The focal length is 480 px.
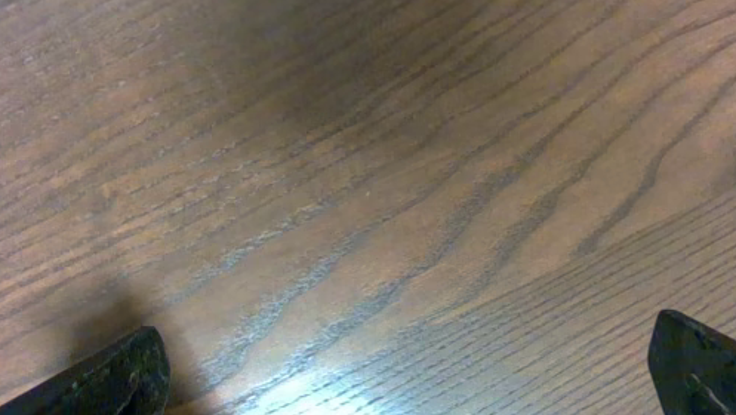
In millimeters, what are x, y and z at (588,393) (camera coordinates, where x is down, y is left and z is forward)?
(78, -93, 198)

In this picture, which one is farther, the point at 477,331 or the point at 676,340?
the point at 477,331

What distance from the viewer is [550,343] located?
7.81 inches

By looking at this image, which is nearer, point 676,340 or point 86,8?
point 676,340

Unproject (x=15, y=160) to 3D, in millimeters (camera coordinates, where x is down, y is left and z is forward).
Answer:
(-19, 143, 202)

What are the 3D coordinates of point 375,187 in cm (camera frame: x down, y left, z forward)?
(-0.8, -0.3, 19.9)

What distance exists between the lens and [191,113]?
0.20 metres

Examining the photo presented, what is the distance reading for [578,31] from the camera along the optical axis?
0.20 m

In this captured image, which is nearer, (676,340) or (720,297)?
(676,340)

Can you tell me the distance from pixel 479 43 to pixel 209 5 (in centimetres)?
11.3

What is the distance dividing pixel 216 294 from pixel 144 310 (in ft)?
0.10

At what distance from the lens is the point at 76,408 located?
0.07 meters

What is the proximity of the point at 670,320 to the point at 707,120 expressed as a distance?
0.15 m

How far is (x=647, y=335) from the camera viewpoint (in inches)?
7.76

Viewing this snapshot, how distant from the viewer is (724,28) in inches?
7.65

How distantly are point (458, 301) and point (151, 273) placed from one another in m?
0.13

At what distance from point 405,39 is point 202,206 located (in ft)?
0.36

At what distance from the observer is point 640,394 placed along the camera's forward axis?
198mm

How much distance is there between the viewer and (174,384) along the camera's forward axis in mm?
203

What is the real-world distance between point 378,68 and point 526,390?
0.483 feet

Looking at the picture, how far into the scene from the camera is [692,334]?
80mm
